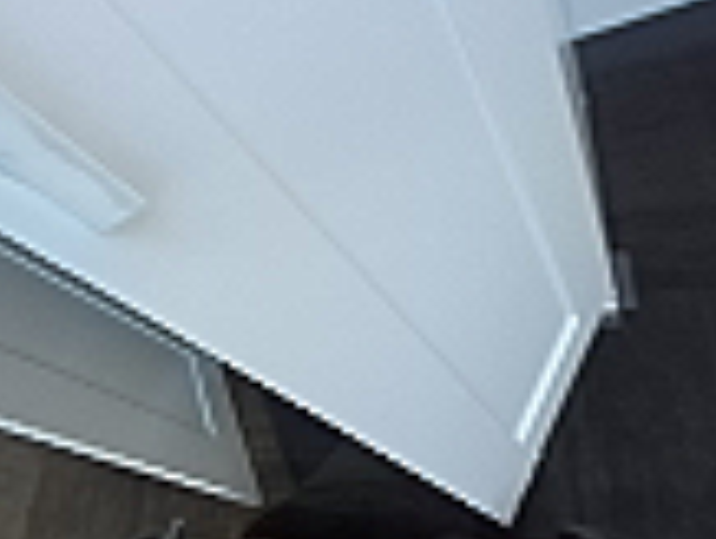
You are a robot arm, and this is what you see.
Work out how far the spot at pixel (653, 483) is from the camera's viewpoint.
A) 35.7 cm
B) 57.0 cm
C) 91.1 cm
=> C
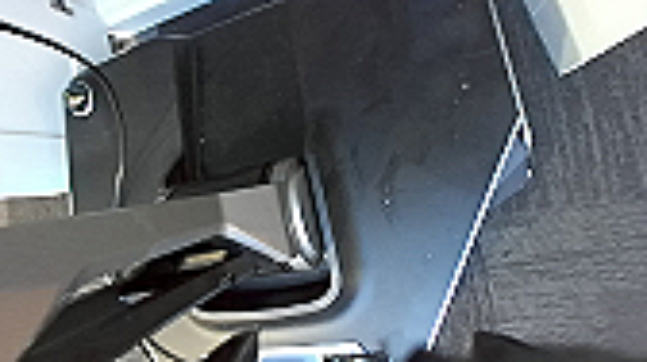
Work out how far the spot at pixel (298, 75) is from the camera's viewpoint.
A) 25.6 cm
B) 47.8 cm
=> B
